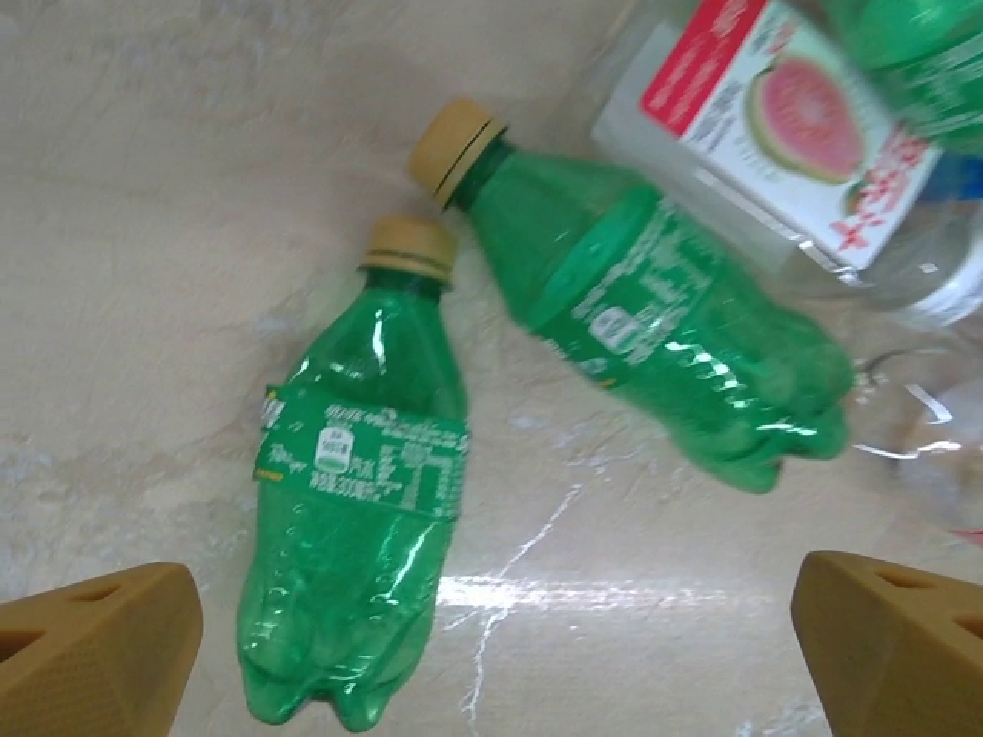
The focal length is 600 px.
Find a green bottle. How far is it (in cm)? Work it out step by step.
Location: (360, 461)
Edge pixels: (327, 699), (395, 219)
Apparent size = sqrt((395 - 327)^2 + (699 - 219)^2) = 485 px
Physical size: about 14.9 cm
Distance from the camera = focal length * physical size / apparent size = 600 * 14.9 / 485 = 18.4 cm
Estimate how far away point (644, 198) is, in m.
0.17
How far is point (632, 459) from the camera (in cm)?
23.5
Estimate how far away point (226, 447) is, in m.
0.21
